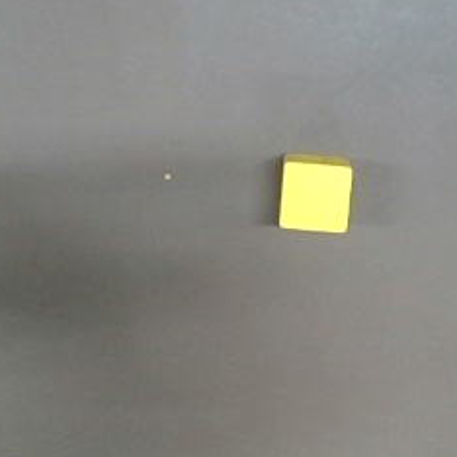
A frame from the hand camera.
Would you say the bright yellow block at (315, 206) is wider than 0.07 metres? Return a boolean.
Answer:
False
